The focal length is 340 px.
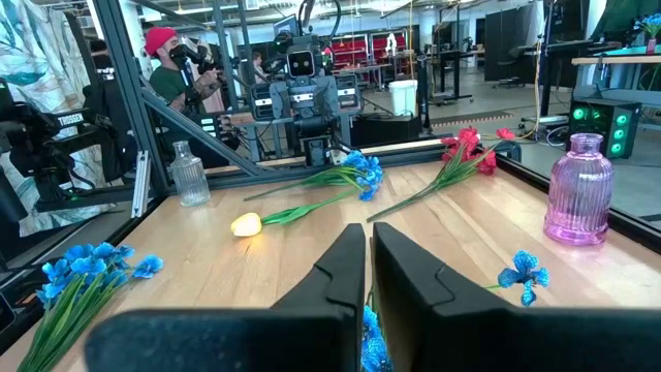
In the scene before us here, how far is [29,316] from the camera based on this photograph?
391 mm

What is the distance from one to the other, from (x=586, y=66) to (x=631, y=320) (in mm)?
4031

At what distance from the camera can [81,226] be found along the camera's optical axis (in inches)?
24.99

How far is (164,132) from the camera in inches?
29.76

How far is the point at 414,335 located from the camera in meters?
0.066

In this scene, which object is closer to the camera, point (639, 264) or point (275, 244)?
point (639, 264)

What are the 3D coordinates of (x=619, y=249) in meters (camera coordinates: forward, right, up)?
(0.387, 0.341, -0.077)

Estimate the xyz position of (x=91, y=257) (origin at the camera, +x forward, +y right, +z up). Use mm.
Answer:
(421, -301, -94)

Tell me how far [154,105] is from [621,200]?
106.69 inches

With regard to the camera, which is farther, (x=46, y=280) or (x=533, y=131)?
(x=533, y=131)

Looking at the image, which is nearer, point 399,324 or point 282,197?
point 399,324

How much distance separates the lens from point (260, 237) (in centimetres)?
52.1

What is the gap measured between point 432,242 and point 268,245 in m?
0.233

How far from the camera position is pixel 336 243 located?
8.7 cm

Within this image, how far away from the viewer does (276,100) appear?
23.22 inches

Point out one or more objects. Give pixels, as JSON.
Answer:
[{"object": "red cap", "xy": [159, 39]}]

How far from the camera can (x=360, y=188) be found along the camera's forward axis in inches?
25.36

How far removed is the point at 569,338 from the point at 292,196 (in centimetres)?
63.2
